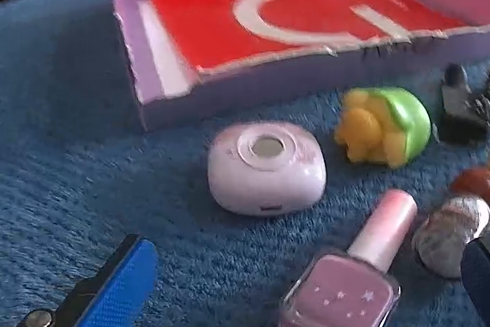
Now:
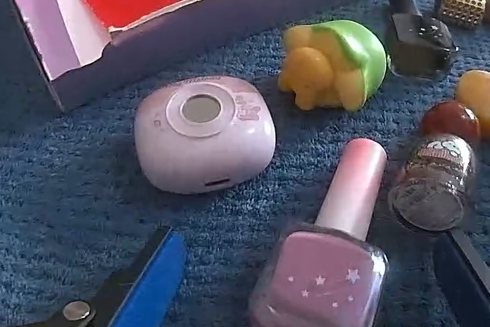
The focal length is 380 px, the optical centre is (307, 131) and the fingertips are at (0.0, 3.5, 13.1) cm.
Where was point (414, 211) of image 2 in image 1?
[431, 256]
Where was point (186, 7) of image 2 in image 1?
[264, 62]
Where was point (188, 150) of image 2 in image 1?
[251, 179]
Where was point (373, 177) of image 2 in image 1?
[402, 224]
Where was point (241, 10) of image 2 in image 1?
[311, 72]
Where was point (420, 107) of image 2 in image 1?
[455, 172]
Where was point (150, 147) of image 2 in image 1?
[219, 172]
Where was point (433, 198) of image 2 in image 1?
[448, 246]
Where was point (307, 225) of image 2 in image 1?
[338, 251]
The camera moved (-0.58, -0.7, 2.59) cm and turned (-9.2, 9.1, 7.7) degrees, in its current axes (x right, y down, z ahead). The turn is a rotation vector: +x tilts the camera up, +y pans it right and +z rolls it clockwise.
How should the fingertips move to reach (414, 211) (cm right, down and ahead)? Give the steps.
In image 1: (431, 256)
Lens distortion: too large to triangulate
Depth by eye ~ 12.4 cm
Right of the camera ~ 3.7 cm
Down from the camera ~ 2.7 cm
Offset = (right, down, depth) - fingertips = (3.7, 2.7, 12.4) - (0.0, 3.5, 13.1) = (3.7, -0.8, -0.7) cm
Between the fingers? maybe
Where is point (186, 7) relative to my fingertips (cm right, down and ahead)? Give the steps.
In image 1: (264, 62)
Lens distortion: too large to triangulate
Depth by eye ~ 14.3 cm
Right of the camera ~ -4.9 cm
Down from the camera ~ -5.0 cm
Offset = (right, down, depth) - fingertips = (-4.9, -5.0, 14.3) - (0.0, 3.5, 13.1) = (-4.9, -8.5, 1.2) cm
Between the fingers? no
